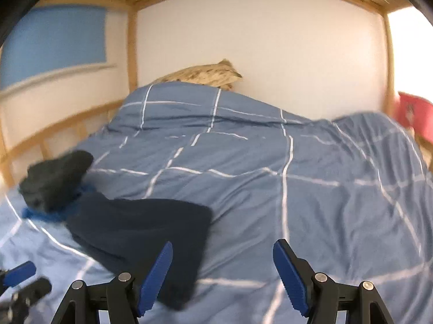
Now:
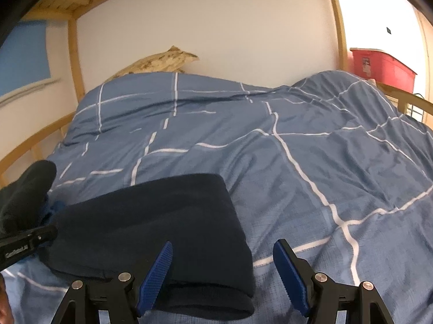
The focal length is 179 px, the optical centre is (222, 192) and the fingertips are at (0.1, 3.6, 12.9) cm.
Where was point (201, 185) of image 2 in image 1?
[193, 212]
